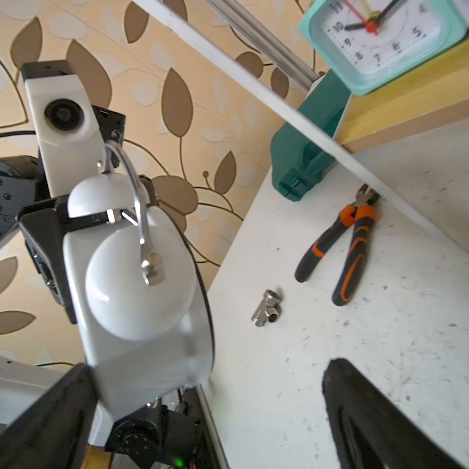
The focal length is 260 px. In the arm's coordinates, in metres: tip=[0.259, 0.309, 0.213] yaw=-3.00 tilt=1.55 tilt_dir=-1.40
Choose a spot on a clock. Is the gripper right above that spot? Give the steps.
Clock: pixel (373, 38)
Going straight down, the gripper lands: right of the image
Error right in the image ≈ 0.137 m (measured parallel to the ground, though from here the point appears left of the landing spot)
Error up in the image ≈ 0.112 m
Image right, in the arm's axes = (cos(yaw), sin(yaw)) = (cos(-3.00), sin(-3.00)) = (-0.990, -0.141)
Image up, in the arm's axes = (-sin(yaw), cos(yaw)) = (0.141, -0.990)
Move = error right × image right + error up × image up = 0.137 × (-0.990, -0.141) + 0.112 × (0.141, -0.990) = (-0.120, -0.130) m
Goal = tip + move = (0.259, 0.309) + (-0.120, -0.130) = (0.139, 0.179) m
Distance to move = √((-0.120)² + (-0.130)²) = 0.177 m
Lined up (within 0.02 m)? 0.177 ≥ 0.02, so no
